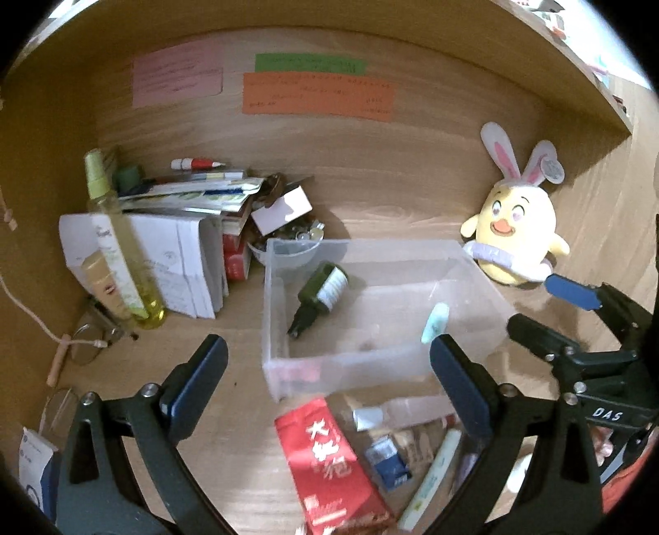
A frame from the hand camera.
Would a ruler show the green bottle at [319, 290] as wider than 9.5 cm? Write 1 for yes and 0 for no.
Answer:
0
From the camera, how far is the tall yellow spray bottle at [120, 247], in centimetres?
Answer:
18.8 cm.
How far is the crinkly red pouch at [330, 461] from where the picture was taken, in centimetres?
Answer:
About 15.4 cm.
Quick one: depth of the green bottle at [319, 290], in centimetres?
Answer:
27.2 cm, roughly.
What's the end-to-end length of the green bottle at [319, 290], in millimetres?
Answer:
95 mm end to end.
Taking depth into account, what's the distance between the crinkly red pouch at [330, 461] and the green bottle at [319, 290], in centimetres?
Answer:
Looks like 17.3 cm.
